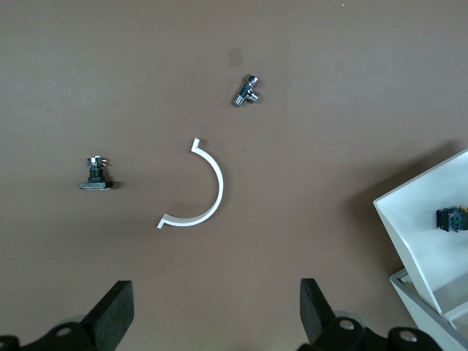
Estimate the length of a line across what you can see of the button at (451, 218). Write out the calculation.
True size ≈ 4.4 cm
Edge pixels: (451, 207), (451, 230)
Size in the image = 230 − 207 = 23 px
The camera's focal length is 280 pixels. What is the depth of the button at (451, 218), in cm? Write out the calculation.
Depth = focal length × true size / size in the image = 280 × 4.4 / 23 = 53.6 cm
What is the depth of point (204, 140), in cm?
55.0
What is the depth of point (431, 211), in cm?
54.5
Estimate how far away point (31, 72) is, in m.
0.519
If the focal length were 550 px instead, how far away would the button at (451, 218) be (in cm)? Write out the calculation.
Depth = focal length × true size / size in the image = 550 × 4.4 / 23 = 105.2 cm
